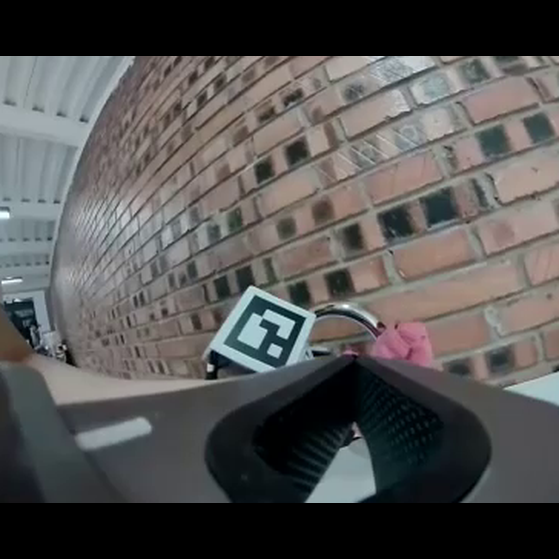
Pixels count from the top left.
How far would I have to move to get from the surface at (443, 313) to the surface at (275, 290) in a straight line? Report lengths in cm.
29.2
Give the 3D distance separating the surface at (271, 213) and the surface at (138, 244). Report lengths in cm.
60.1
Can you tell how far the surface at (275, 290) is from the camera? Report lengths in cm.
44.8
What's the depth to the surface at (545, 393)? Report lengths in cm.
17.6
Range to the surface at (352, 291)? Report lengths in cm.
35.5
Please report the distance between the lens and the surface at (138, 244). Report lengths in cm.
79.9
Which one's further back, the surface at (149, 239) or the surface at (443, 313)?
surface at (149, 239)
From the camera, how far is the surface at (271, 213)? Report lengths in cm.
42.8
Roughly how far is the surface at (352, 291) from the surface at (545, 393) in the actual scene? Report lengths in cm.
33.7
